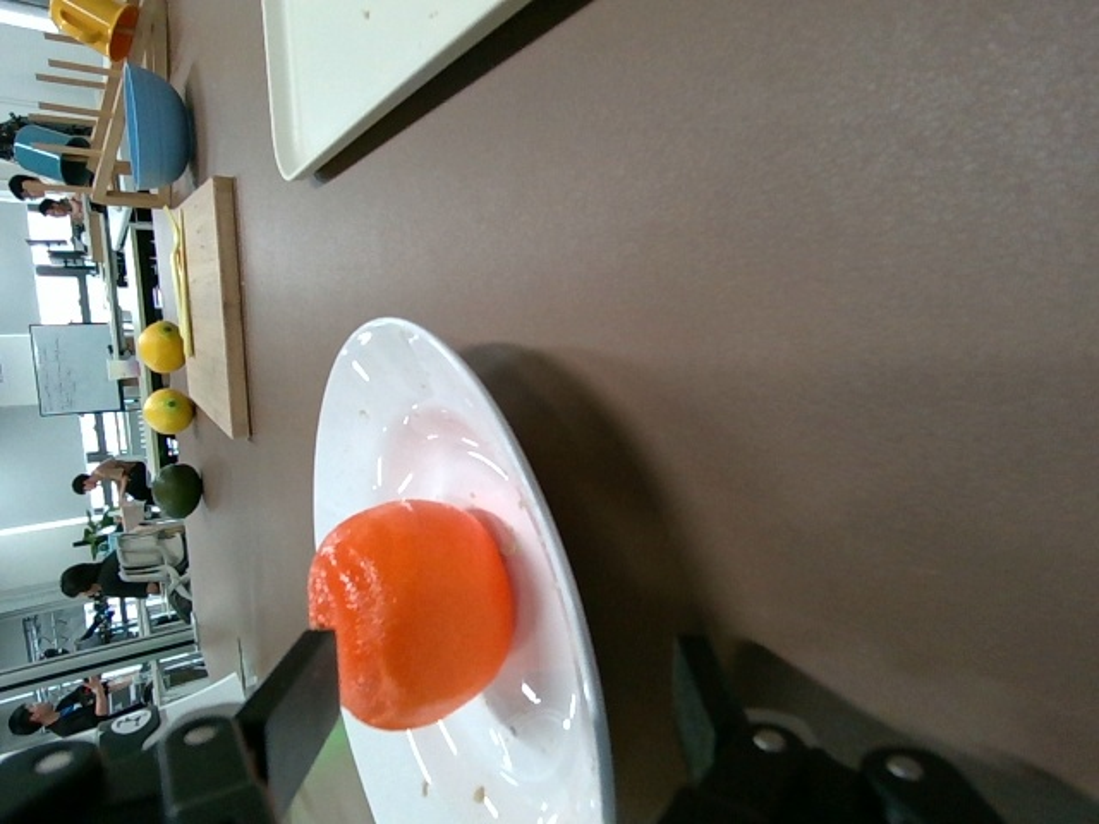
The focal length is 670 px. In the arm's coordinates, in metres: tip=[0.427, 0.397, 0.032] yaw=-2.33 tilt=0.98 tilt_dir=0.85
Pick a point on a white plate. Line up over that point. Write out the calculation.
White plate: pixel (409, 428)
Going straight down, the gripper lands at: (629, 615)
Offset right in the picture: about -0.112 m
Offset up in the picture: about 0.040 m
Picture right, in the arm's axes = (cos(yaw), sin(yaw)) = (cos(-2.33), sin(-2.33)) = (-0.688, -0.725)
Picture up, in the arm's axes = (-sin(yaw), cos(yaw)) = (0.725, -0.688)
Move = offset right * picture right + offset up * picture up = -0.112 * (-0.688, -0.725) + 0.040 * (0.725, -0.688) = (0.106, 0.054) m
Goal = tip + move = (0.427, 0.397) + (0.106, 0.054) = (0.533, 0.451) m
Distance to move = sqrt(0.106^2 + 0.054^2) = 0.119 m
Lined up before moving (within 0.02 m)? 0.119 >= 0.02, so no
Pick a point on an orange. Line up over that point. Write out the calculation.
Orange: pixel (409, 587)
Going straight down, the gripper lands at: (629, 615)
Offset right in the picture: about -0.048 m
Offset up in the picture: about 0.003 m
Picture right, in the arm's axes = (cos(yaw), sin(yaw)) = (cos(-2.33), sin(-2.33)) = (-0.688, -0.725)
Picture up, in the arm's axes = (-sin(yaw), cos(yaw)) = (0.725, -0.688)
Move = offset right * picture right + offset up * picture up = -0.048 * (-0.688, -0.725) + 0.003 * (0.725, -0.688) = (0.035, 0.033) m
Goal = tip + move = (0.427, 0.397) + (0.035, 0.033) = (0.462, 0.430) m
Distance to move = sqrt(0.035^2 + 0.033^2) = 0.048 m
Lined up before moving (within 0.02 m)? 0.048 >= 0.02, so no
